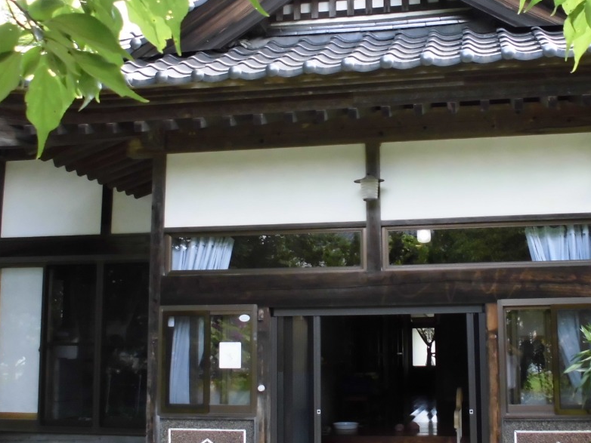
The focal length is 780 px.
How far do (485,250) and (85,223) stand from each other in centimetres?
471

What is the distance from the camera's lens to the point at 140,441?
26.8ft

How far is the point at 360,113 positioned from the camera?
578cm

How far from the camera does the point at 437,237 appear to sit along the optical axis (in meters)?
5.95

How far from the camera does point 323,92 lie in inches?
223

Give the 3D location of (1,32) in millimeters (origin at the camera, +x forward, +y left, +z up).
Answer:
(1651, 612, 395)

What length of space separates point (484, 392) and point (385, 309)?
3.16 ft

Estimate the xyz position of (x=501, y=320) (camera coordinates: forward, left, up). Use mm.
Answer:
(5707, -1534, -736)

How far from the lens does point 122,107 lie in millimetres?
5978

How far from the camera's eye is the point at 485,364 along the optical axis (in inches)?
226

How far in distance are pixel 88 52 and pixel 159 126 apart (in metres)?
4.44

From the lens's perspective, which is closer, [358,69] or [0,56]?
[0,56]

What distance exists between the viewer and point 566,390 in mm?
5573

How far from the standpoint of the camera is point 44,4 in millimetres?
1793

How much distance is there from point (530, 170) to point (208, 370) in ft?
9.78

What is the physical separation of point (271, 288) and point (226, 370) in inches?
29.5

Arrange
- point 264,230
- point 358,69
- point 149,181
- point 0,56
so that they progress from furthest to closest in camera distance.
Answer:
point 149,181, point 264,230, point 358,69, point 0,56

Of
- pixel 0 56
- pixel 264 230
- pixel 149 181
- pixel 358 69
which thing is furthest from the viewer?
pixel 149 181

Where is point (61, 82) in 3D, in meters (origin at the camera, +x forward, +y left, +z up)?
(1.85, 0.55, 0.33)

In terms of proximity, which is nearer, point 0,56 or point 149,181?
point 0,56

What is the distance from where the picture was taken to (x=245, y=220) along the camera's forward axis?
6.34 meters

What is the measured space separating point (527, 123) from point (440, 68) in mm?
1033

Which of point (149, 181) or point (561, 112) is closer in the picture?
point (561, 112)
